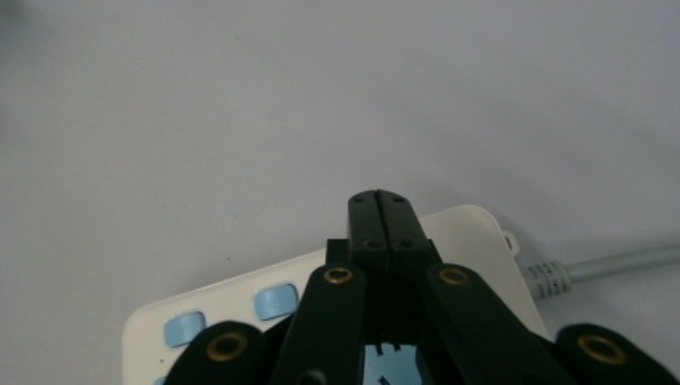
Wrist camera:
* **the spot at pixel (661, 217) distance from lens:** 5.6 in
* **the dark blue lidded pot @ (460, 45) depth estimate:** no dark blue lidded pot in this image
* **can see the strip:** yes
